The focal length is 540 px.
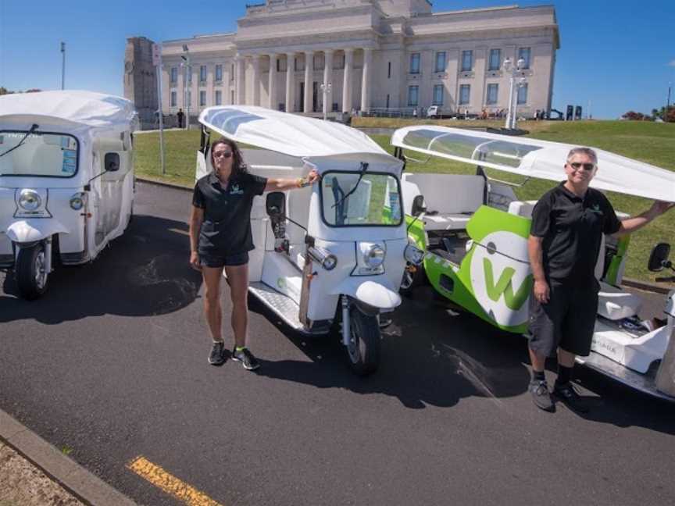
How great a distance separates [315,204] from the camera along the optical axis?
5.20m

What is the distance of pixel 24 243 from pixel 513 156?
220 inches

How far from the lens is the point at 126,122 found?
822 cm

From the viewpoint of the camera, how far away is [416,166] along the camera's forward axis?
2022 centimetres

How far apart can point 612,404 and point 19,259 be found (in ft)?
20.6

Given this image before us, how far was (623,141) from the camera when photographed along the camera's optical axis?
29672 millimetres

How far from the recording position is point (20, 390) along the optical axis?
14.3ft

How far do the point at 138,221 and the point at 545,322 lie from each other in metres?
9.03

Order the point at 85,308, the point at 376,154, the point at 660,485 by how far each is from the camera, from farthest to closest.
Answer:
the point at 85,308, the point at 376,154, the point at 660,485

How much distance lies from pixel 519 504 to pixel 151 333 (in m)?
3.96

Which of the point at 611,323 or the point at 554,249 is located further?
the point at 611,323

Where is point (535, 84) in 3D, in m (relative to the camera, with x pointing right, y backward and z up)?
(23.66, -64.19, 20.11)

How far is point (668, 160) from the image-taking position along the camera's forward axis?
21812 millimetres

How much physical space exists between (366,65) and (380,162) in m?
68.7

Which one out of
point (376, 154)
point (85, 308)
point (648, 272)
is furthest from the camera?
point (648, 272)

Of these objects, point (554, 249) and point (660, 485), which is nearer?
point (660, 485)

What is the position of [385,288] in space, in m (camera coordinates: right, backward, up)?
(0.44, -4.87, -0.32)

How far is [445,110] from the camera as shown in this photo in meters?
69.6

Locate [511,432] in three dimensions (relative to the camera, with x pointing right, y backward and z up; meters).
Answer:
(1.36, -4.21, -1.41)

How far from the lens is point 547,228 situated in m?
4.37

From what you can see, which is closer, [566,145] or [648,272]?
[566,145]

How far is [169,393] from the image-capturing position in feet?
14.6

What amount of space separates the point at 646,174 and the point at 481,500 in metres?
3.26
